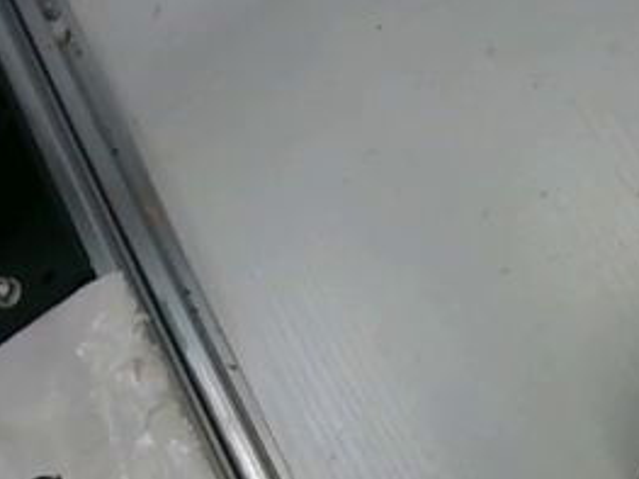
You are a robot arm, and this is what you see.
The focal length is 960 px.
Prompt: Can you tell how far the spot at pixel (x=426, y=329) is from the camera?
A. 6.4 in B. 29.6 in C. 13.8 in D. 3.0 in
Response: C

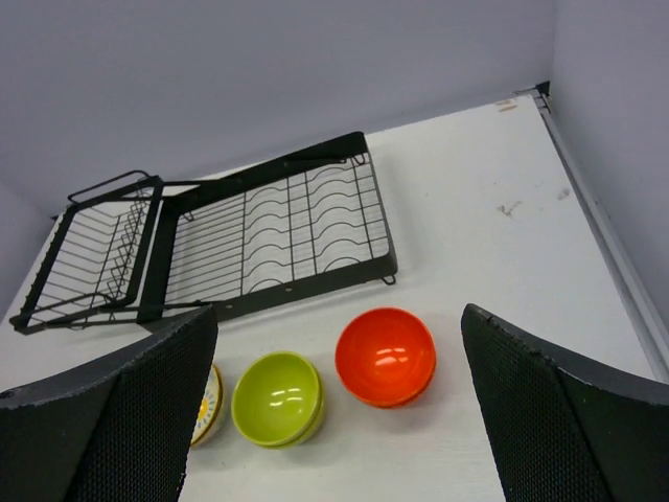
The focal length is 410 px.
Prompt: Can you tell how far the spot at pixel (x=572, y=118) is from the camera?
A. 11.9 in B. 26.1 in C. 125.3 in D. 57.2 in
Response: B

